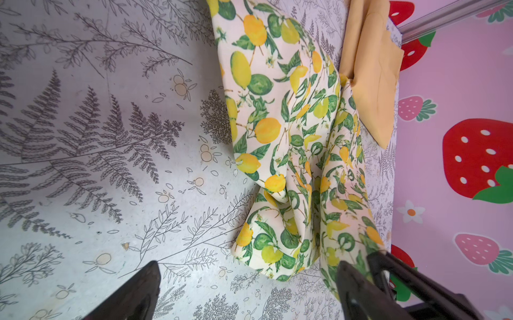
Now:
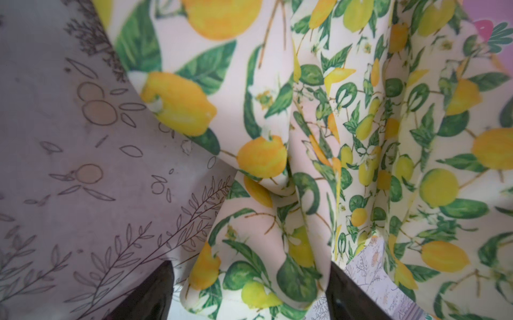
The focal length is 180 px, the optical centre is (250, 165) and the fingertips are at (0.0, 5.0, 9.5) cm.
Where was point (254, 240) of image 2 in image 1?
[270, 221]
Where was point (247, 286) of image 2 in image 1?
[264, 248]
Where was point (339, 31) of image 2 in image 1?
[311, 118]
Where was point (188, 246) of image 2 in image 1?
[231, 223]
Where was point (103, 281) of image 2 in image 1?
[196, 233]
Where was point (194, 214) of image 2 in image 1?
[235, 207]
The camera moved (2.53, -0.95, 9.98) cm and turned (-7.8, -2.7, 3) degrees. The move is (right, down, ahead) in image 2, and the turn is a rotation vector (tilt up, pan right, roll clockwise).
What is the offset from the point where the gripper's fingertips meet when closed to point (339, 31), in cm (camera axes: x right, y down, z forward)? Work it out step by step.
Same point in image 1: (311, 118)
Lens distortion: small
Corrected for the turn = (311, 118) rotated by (7.8, 2.7, -3) degrees = (320, 86)
Parallax in y = 86 - 31 = 55 px
Pixels from centre = 86 - 165 = -79 px
Depth = (focal length * move down - pixels from centre * move ahead) / parallax = (180 * (-0.95) - (-79) * 9.98) / 55 = (-171 - (-788.42)) / 55 = 617.42 / 55 = 11.2 cm
Right of the camera ~ 5.6 cm
Down from the camera ~ -7.9 cm
Offset = (right, down, depth) - fingertips = (5.6, -7.9, 11.2) - (0.0, 5.0, 9.5) = (5.6, -12.9, 1.7) cm
Between the fingers? no
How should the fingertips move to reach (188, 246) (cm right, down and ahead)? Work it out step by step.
Same point in image 1: (231, 223)
Lens distortion: small
Corrected for the turn = (231, 223) rotated by (7.8, 2.7, -3) degrees = (242, 197)
Parallax in x = 242 - 188 = 54 px
Pixels from centre = 242 - 250 = -8 px
Depth = (focal length * move right - pixels from centre * move ahead) / parallax = (180 * 2.53 - (-8) * 9.98) / 54 = (455.4 - (-79.84)) / 54 = 535.24 / 54 = 9.9 cm
Right of the camera ~ -3.4 cm
Down from the camera ~ 4.2 cm
Offset = (right, down, depth) - fingertips = (-3.4, 4.2, 9.9) - (0.0, 5.0, 9.5) = (-3.4, -0.8, 0.4) cm
Between the fingers? maybe
